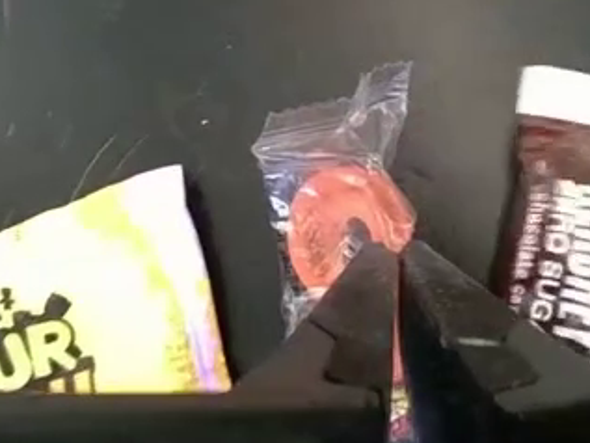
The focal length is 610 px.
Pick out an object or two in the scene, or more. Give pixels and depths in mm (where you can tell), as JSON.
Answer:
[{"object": "orange sweet", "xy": [347, 220]}, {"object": "yellow sour packet", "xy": [49, 330], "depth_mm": 117}]

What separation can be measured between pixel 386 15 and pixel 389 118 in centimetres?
2.3

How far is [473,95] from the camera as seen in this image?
0.120 m

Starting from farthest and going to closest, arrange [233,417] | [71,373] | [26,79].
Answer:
[26,79]
[71,373]
[233,417]

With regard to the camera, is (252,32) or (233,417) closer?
(233,417)

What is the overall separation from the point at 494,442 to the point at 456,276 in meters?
0.029

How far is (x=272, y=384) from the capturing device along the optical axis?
61 millimetres

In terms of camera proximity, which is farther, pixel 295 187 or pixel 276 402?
pixel 295 187

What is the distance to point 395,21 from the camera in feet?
0.407

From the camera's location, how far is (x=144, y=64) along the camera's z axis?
133 mm

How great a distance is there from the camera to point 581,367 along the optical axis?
0.206ft

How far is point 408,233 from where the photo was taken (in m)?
0.115

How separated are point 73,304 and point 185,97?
0.156ft

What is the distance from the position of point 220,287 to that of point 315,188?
2.8 centimetres

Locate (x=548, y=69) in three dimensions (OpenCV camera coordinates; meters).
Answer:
(0.051, -0.031, 0.118)

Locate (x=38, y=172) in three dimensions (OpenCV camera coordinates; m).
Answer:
(-0.056, -0.011, 0.136)

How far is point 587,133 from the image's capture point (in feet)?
0.368

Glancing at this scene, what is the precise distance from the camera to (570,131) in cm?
11.3
